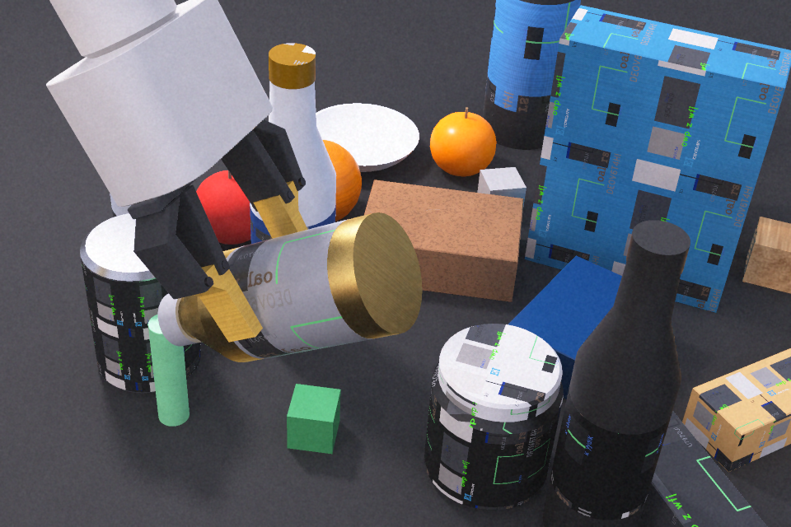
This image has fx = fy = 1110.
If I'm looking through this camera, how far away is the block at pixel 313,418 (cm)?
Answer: It's about 73 cm away.
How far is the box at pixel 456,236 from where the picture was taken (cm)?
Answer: Depth: 88 cm.
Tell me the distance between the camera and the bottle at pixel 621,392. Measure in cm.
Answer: The depth is 61 cm.
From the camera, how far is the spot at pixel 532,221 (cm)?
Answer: Roughly 90 cm.
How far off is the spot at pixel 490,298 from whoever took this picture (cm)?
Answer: The depth is 88 cm.
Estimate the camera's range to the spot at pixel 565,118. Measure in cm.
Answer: I'd say 84 cm.
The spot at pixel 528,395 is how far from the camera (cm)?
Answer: Estimated at 67 cm.
